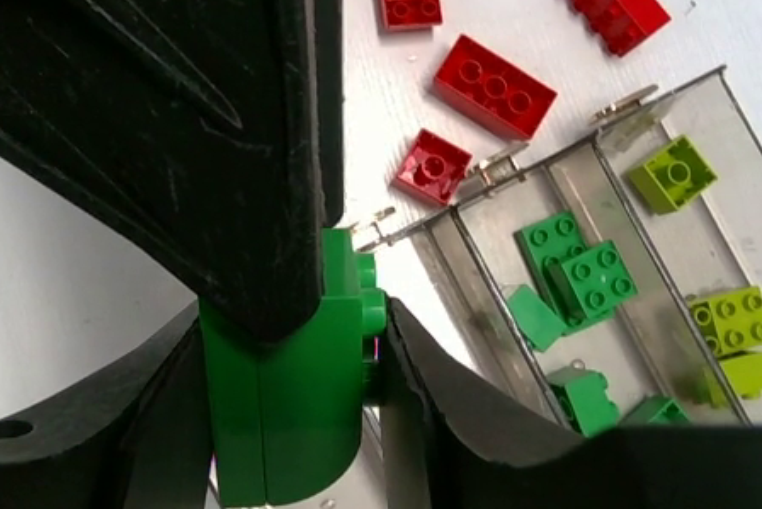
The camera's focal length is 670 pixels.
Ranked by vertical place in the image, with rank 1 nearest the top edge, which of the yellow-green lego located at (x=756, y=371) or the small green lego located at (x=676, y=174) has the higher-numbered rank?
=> the yellow-green lego
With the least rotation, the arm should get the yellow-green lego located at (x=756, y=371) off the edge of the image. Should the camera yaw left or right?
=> left
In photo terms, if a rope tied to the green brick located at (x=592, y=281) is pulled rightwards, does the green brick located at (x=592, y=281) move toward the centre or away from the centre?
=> away from the centre
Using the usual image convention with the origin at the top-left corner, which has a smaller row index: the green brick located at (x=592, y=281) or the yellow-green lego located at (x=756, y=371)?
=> the green brick
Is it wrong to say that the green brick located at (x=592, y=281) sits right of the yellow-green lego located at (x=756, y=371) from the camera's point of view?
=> yes
